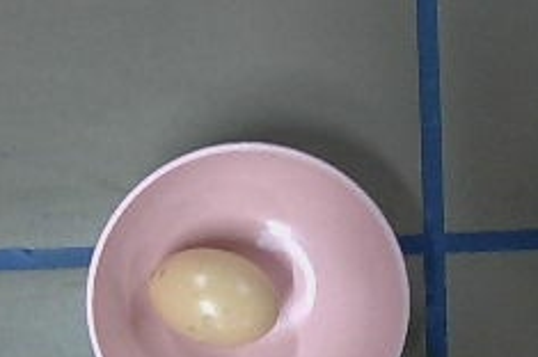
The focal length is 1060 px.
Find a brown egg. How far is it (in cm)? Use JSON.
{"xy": [211, 296], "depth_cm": 46.4}
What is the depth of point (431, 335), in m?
0.502
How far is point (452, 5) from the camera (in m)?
0.492
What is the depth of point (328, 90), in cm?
49.4
